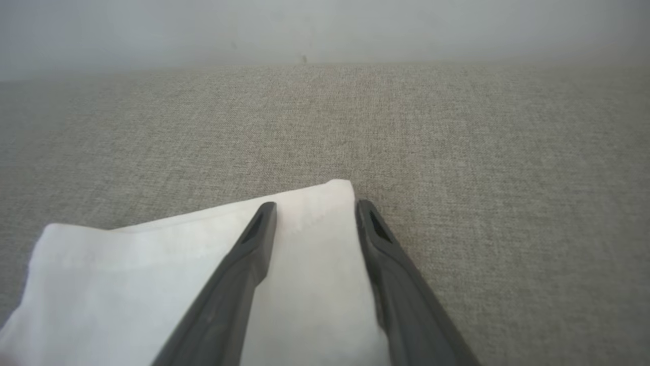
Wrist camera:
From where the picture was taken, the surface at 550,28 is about 200 millimetres away.
